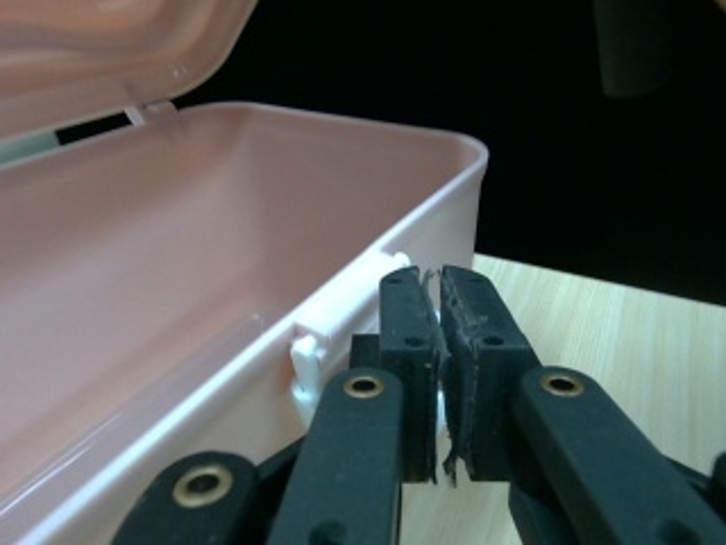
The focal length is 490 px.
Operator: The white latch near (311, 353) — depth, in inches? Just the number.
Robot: 3.9
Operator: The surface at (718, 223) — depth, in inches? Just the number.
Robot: 19.5
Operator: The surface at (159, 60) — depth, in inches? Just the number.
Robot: 9.8
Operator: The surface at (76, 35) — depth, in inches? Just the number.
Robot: 8.7
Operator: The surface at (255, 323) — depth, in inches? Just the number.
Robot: 12.3
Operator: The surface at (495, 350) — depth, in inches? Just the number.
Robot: 2.9
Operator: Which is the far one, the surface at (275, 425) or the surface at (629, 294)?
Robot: surface at (629, 294)
